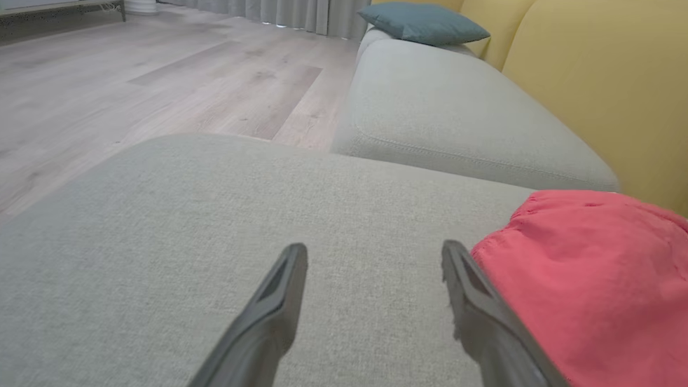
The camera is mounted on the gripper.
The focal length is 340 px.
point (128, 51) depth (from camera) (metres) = 1.968
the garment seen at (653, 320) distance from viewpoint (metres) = 0.189
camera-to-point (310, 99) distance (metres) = 1.760
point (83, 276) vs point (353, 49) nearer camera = point (83, 276)
